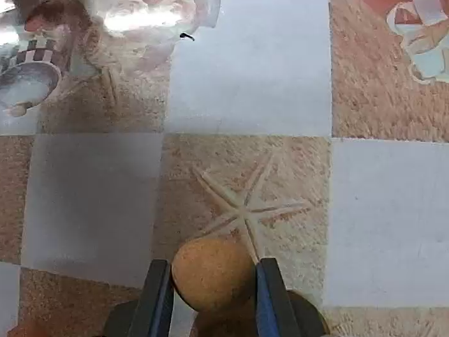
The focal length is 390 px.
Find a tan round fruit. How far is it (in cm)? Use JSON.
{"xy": [212, 269], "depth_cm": 11.1}
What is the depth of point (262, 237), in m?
0.142
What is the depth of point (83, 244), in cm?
15.7
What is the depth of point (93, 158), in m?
0.163
